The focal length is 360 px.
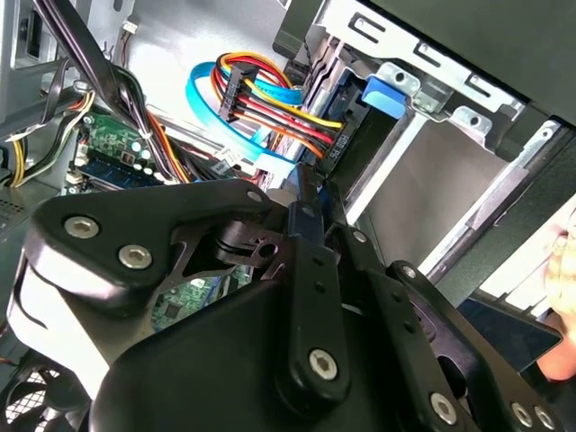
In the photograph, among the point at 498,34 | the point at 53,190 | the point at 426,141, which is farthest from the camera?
the point at 53,190

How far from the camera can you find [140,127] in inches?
9.14

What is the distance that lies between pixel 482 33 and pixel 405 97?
1.33 inches

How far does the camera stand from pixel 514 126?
13.2 centimetres

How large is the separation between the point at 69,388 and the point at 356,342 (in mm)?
345

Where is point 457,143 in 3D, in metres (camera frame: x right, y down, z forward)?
(0.105, -0.043, 0.217)

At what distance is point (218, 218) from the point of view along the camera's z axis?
9.8 cm

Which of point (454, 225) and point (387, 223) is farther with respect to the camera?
point (387, 223)

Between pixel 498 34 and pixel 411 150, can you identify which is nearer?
pixel 498 34

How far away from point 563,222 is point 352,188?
0.30 m

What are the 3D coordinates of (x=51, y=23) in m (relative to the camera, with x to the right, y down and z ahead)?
(-0.107, -0.087, 0.160)

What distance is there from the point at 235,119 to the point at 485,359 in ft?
0.42

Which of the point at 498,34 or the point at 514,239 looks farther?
the point at 514,239

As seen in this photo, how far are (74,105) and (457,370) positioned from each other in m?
0.29

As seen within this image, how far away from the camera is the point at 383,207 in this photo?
0.29 meters

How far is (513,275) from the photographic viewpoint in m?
0.38

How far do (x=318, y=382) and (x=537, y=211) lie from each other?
131mm

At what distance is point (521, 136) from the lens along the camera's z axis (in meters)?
0.13

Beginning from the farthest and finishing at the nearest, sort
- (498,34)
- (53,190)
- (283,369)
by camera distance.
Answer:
(53,190) → (498,34) → (283,369)

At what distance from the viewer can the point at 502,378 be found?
0.284ft

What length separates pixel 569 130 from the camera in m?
0.13

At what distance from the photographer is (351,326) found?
88mm

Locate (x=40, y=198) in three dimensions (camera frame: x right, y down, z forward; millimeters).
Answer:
(-223, -14, 318)
